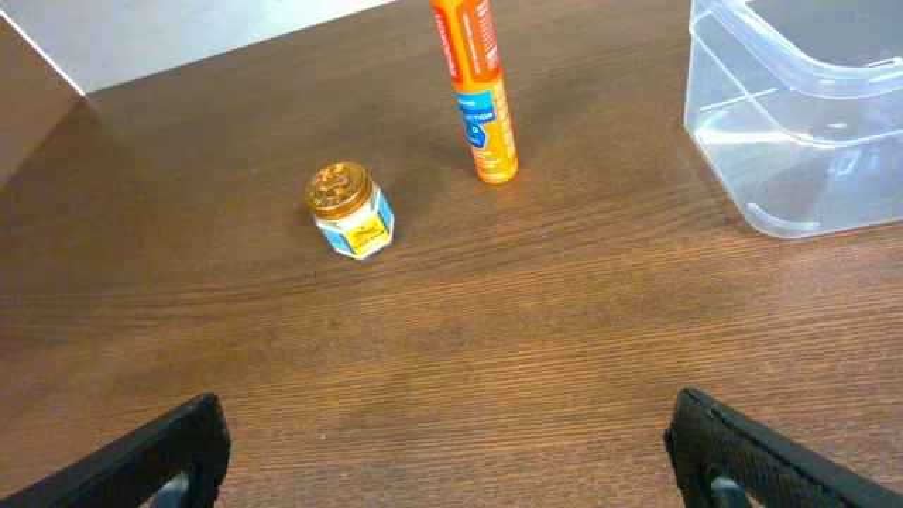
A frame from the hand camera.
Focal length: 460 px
can you tell me if the small gold-lidded jar is down or up from the container located at [477, 51] in the picture?
(1) up
(2) down
2

gripper too close to the container located at [477, 51]. which way should it move sideways, left or right?
(1) right
(2) left
2

Can you confirm whether the small gold-lidded jar is to the right of the gripper?
(1) Yes
(2) No
2

